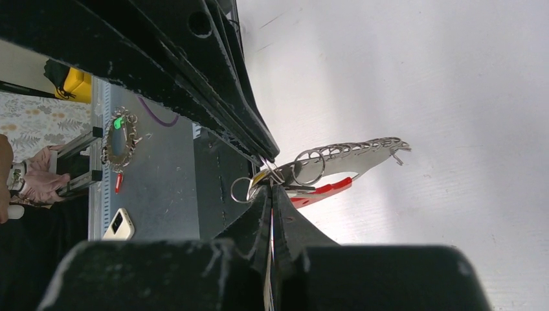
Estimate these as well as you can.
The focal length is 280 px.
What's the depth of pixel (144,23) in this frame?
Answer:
about 9.2 centimetres
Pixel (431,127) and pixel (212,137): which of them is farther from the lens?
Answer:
pixel (212,137)
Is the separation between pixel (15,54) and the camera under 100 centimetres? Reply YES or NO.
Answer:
NO
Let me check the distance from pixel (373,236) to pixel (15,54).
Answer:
about 291.9 centimetres
